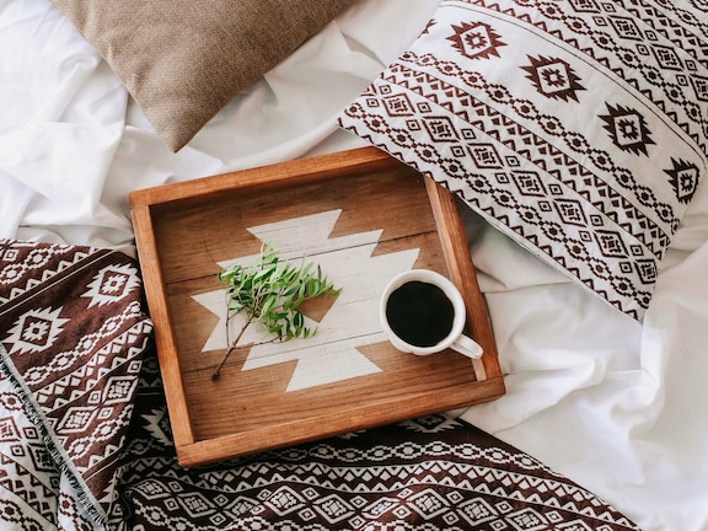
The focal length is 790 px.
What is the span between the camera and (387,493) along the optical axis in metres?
0.96

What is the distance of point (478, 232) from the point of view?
3.49 feet

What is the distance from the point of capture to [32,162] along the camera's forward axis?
3.34 feet

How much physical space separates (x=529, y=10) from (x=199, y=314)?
0.55 meters

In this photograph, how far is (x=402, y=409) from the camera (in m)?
0.94

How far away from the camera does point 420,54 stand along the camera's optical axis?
3.24ft

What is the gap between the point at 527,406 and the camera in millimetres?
989

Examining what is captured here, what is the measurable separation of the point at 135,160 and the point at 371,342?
1.33 ft

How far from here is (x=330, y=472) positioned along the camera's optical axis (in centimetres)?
97

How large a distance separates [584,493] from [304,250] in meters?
0.46

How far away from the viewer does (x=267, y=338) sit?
97 centimetres

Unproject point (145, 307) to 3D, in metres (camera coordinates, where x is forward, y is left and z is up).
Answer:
(1.04, 0.28, -0.06)

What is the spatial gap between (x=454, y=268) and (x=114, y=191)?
0.46m

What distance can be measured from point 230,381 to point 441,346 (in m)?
0.26

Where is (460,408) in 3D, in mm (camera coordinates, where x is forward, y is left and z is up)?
(1001, -135, -182)

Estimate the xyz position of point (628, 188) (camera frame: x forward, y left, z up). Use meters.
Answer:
(0.94, -0.33, 0.09)

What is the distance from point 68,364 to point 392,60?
59 centimetres

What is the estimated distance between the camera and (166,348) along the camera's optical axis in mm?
943
